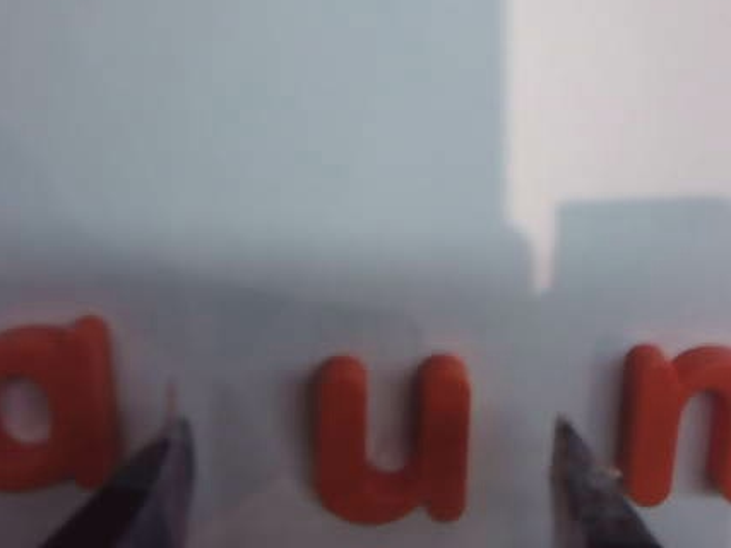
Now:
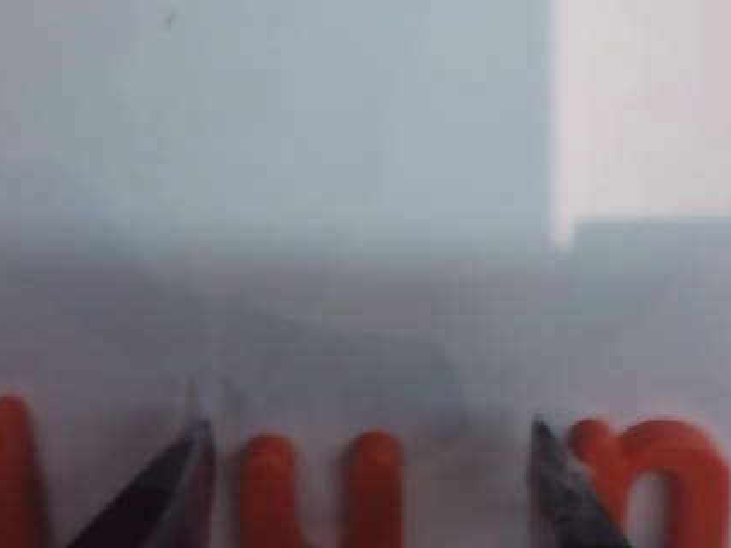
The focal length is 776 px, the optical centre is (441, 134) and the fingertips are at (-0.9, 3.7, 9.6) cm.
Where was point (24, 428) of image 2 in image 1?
[106, 348]
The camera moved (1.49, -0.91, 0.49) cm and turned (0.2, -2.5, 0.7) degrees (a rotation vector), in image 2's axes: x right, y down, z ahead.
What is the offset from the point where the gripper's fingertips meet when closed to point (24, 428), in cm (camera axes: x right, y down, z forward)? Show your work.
Match in image 1: (106, 348)
Lens distortion: small
Without the rotation = (106, 348) rotated by (-0.2, 2.5, -0.7) degrees = (148, 351)
Shift in x = 148 - 24 = 124 px
Pixels from centre = 148 - 441 = -293 px
Depth = (focal length · move right - pixels from centre · move ahead) / shift = (776 · 1.49 - (-293) · 0.49) / 124 = (1156.24 - (-143.57)) / 124 = 1299.81 / 124 = 10.5 cm
Right of the camera = (x - centre x) · depth / focal length = (24 - 441) · 10.5 / 776 = -5.6 cm
Down from the camera = (y - centre y) · depth / focal length = (428 - 134) · 10.5 / 776 = 4.0 cm
From the fingertips = (right, down, depth) - fingertips = (-5.6, 4.0, 10.5) - (-0.9, 3.7, 9.6) = (-4.7, 0.3, 0.9) cm
Would the fingertips close on that exact spot? maybe
